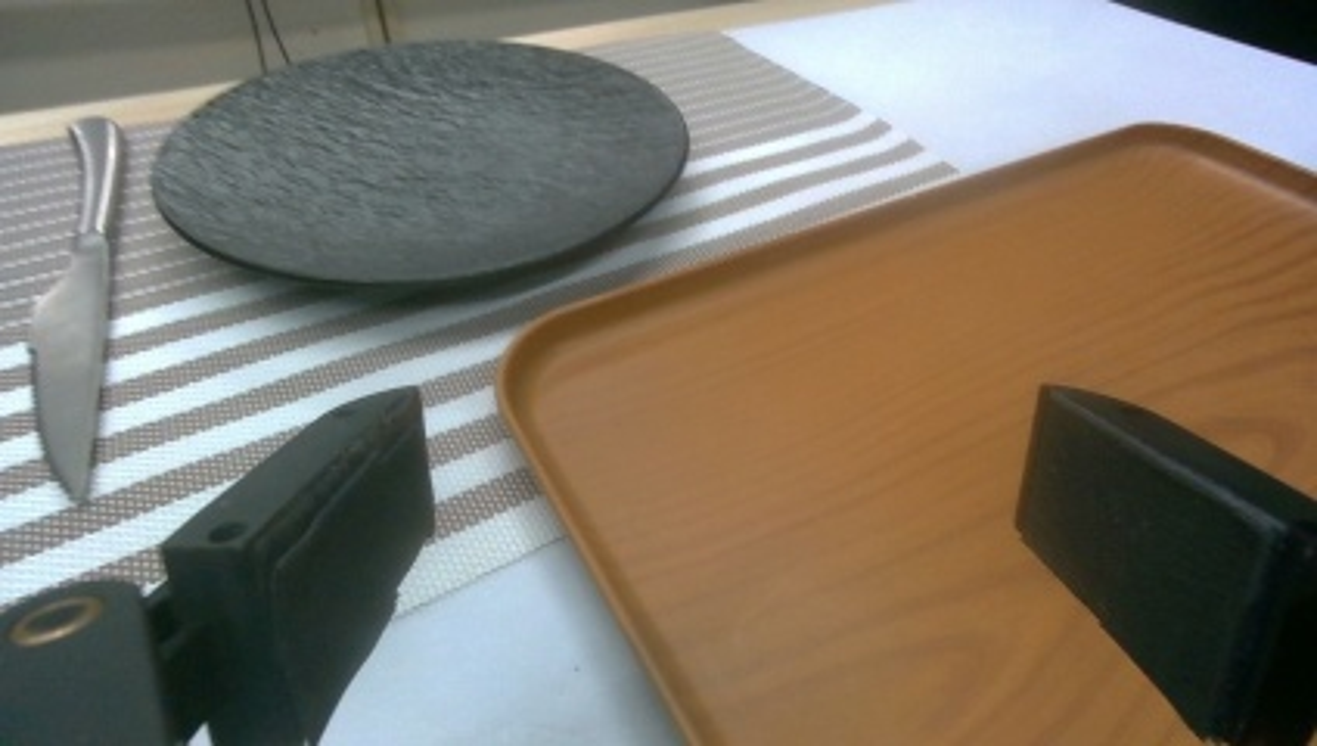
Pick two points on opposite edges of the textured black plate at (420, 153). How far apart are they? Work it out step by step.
Actual size ≈ 20.1 cm
Opposite edges: (153, 161), (684, 161)
Size in pixels = 684 − 153 = 531 px
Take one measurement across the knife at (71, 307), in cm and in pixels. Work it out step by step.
Actual size ≈ 2.5 cm
Opposite edges: (35, 303), (109, 312)
Size in pixels = √((109 − 35)² + (312 − 303)²) = 75 px
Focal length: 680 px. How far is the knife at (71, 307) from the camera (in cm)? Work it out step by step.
Depth = focal length × actual size ÷ size in pixels = 680 × 2.5 ÷ 75 = 22.7 cm
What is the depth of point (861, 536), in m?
0.178
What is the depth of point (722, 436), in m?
0.198
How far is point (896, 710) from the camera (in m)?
0.149
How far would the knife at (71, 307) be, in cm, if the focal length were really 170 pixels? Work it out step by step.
Depth = focal length × actual size ÷ size in pixels = 170 × 2.5 ÷ 75 = 5.7 cm
